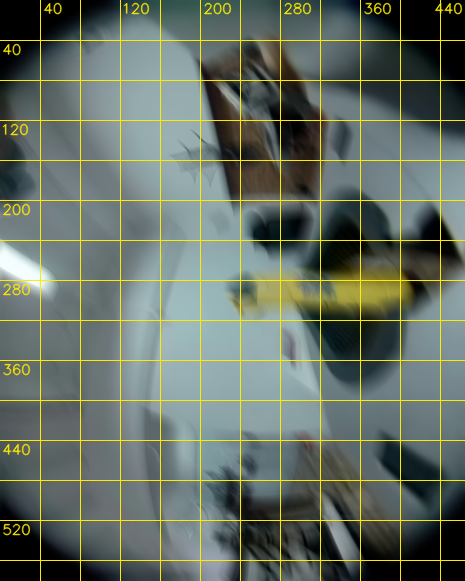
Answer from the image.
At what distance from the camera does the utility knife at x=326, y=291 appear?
0.1 m, roughly.
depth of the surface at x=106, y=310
It's roughly 1.5 m from the lens.
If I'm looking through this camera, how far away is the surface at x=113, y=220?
The surface at x=113, y=220 sits about 1.7 m away.
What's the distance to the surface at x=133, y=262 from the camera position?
About 1.8 m.
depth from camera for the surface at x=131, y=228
Close to 2.0 m.
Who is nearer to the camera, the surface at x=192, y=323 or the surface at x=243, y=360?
Looks like the surface at x=243, y=360.
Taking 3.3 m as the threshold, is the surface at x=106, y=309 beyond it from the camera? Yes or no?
No.
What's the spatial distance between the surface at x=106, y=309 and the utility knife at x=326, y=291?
2.4 m or so.
